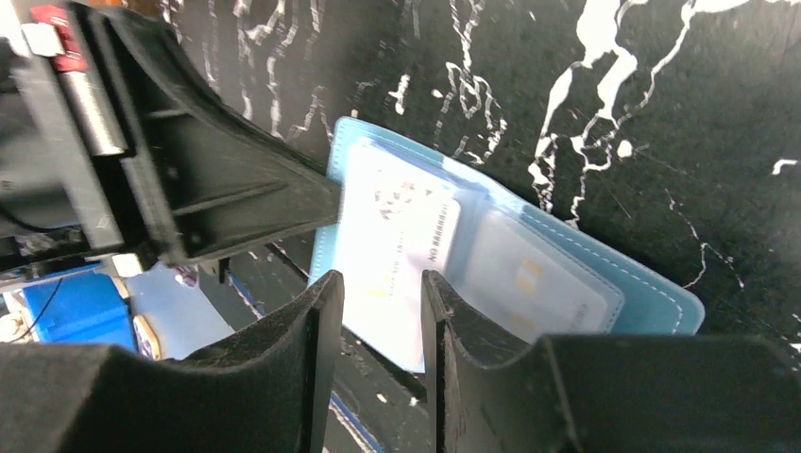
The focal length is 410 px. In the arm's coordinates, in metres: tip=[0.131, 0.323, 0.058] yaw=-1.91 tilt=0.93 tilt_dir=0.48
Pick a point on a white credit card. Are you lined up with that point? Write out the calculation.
White credit card: at (399, 214)
Spot straight below the gripper: (423, 261)
Gap right in the picture ≈ -0.012 m
Gap up in the picture ≈ 0.017 m
Picture right, in the arm's axes = (cos(yaw), sin(yaw)) = (cos(-1.91), sin(-1.91)) = (-0.333, -0.943)
Picture up, in the arm's axes = (-sin(yaw), cos(yaw)) = (0.943, -0.333)
Move = gap right · picture right + gap up · picture up = -0.012 · (-0.333, -0.943) + 0.017 · (0.943, -0.333) = (0.020, 0.006) m
Goal = tip + move = (0.131, 0.323) + (0.020, 0.006) = (0.151, 0.329) m
Distance to move = √(0.020² + 0.006²) = 0.021 m
Lined up (within 0.02 m)? 0.021 ≥ 0.02, so no
